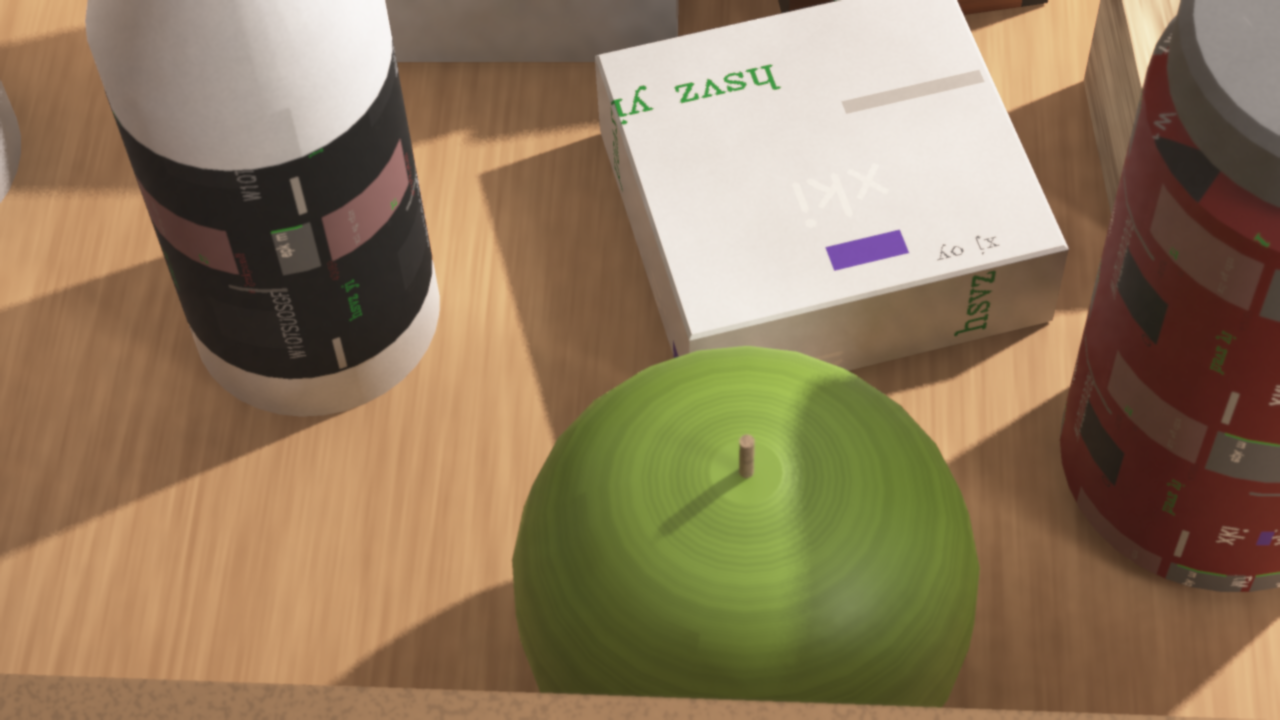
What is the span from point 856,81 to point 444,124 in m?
0.097

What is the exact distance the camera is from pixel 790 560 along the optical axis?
0.380 metres

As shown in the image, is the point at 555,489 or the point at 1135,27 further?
the point at 1135,27

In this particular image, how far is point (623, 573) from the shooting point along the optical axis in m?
0.384

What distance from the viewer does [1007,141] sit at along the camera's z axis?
48.4cm

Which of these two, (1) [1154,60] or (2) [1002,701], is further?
(2) [1002,701]

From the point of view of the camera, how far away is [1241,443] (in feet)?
1.328

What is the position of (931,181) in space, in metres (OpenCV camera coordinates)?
(0.061, -0.037, 0.479)

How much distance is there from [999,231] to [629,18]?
0.104 m

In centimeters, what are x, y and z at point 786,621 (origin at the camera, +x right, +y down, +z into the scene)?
(2.4, 4.3, 37.8)

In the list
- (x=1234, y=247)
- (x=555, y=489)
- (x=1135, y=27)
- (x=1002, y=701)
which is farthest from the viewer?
(x=1135, y=27)

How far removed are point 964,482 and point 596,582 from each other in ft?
0.372

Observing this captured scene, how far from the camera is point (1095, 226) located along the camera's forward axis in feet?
1.659

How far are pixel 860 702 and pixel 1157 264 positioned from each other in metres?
0.089

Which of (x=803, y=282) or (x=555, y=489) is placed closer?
(x=555, y=489)

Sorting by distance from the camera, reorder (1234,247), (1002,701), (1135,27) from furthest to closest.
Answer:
(1135,27) > (1002,701) > (1234,247)

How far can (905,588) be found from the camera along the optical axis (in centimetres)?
38.6

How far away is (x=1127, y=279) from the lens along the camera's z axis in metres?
0.399

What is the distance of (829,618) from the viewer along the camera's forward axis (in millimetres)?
379

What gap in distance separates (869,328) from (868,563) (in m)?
0.101

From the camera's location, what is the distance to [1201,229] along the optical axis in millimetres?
367

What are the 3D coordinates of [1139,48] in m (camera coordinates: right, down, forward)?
(0.103, -0.064, 0.476)

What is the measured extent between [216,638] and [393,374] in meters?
0.067
